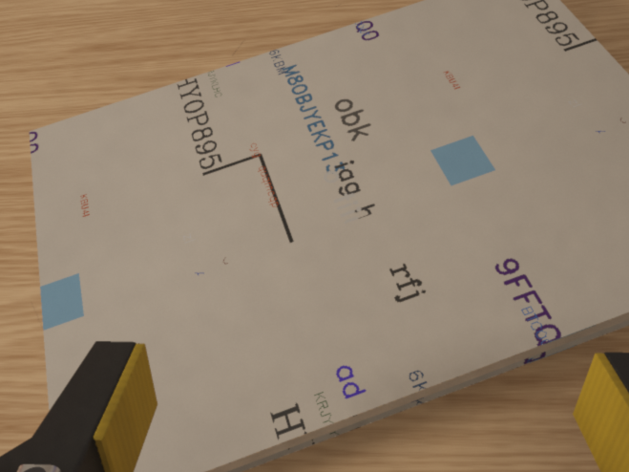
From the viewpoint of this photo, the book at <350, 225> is 18.4 cm away.
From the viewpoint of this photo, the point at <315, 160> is 20.0 cm away.
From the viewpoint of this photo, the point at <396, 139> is 20.0 cm away.
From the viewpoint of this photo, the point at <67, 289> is 18.6 cm away.
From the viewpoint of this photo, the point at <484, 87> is 20.7 cm away.
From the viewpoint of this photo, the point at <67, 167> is 21.4 cm away.
